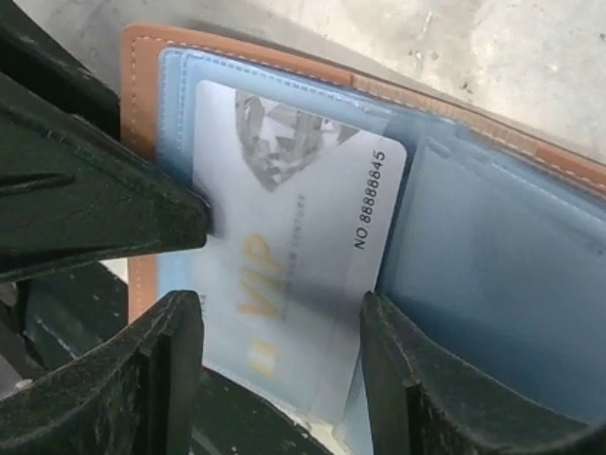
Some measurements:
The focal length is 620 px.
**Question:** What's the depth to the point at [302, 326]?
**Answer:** approx. 0.162 metres

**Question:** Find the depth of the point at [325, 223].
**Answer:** approx. 0.145 metres

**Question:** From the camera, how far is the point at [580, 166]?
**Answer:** approx. 0.114 metres

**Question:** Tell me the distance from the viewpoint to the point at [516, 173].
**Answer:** approx. 0.117 metres

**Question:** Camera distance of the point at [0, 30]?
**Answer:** approx. 0.148 metres

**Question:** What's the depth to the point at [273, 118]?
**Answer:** approx. 0.140 metres

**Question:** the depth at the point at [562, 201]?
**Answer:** approx. 0.112 metres

